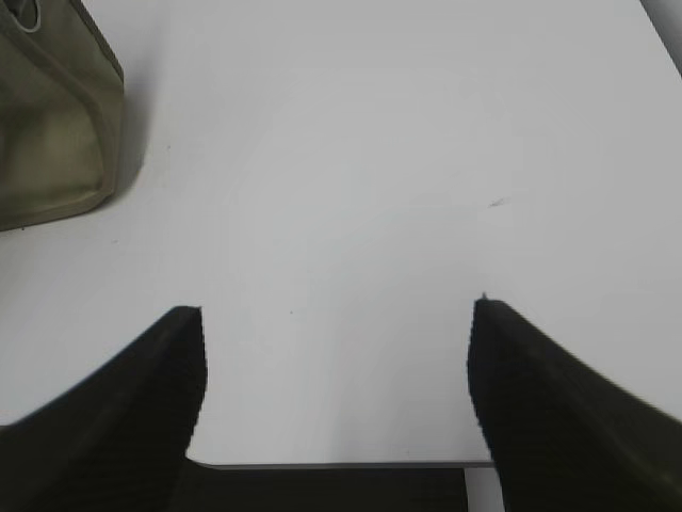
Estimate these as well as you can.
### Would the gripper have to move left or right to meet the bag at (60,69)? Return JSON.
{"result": "left"}

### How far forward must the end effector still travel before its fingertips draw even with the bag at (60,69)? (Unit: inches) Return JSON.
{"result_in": 10}

